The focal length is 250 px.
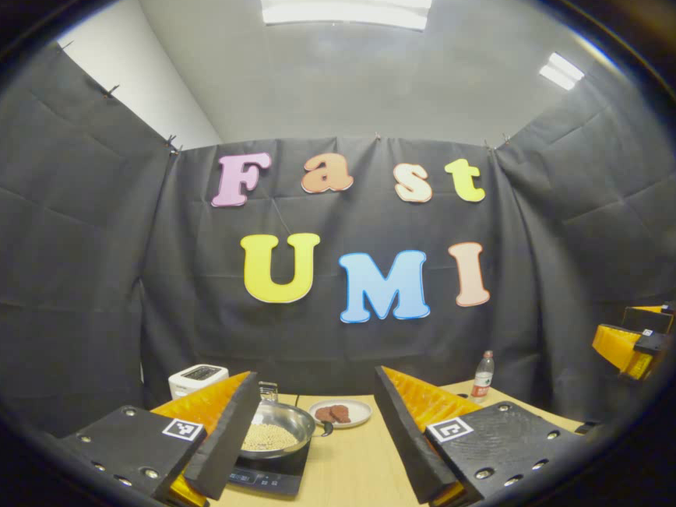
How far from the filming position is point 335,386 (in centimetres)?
91.0

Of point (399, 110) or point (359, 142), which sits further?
point (399, 110)

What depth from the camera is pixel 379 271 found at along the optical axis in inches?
41.55

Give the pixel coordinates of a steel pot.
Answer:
[282,437]

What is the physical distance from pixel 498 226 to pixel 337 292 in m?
0.93

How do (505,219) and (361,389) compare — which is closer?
(361,389)

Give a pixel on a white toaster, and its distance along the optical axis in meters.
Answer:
(197, 378), 0.604 meters

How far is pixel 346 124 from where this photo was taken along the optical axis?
2391 mm

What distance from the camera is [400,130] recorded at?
94.17 inches

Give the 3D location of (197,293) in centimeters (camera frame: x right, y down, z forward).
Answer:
(-62.5, 21.1, 97.5)

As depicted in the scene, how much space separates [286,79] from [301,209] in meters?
1.86

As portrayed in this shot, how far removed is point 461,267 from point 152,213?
5.181ft

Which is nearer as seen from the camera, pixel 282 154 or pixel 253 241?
pixel 253 241

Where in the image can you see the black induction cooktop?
(270,479)

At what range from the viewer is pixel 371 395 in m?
0.88

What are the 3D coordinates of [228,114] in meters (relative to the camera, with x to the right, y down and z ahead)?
(-1.190, -1.772, 2.174)

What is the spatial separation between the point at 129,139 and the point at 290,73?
170.2 cm

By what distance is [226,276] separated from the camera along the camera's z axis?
39.82 inches

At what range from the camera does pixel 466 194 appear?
1187 mm

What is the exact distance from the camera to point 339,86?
1.94m
